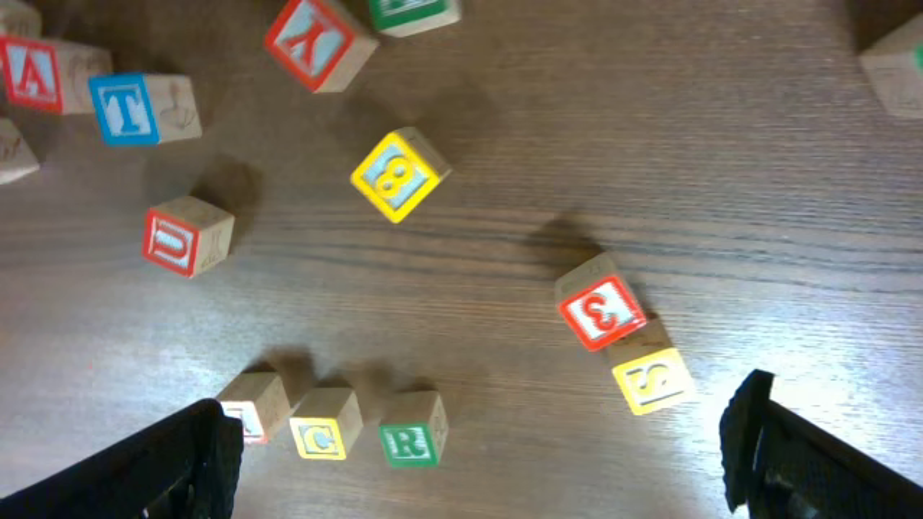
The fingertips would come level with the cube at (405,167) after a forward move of 13.0 cm.
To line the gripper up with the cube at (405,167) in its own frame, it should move 2.3 cm left and 2.2 cm up.
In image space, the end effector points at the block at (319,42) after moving up.
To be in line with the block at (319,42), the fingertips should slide 5.8 cm left.
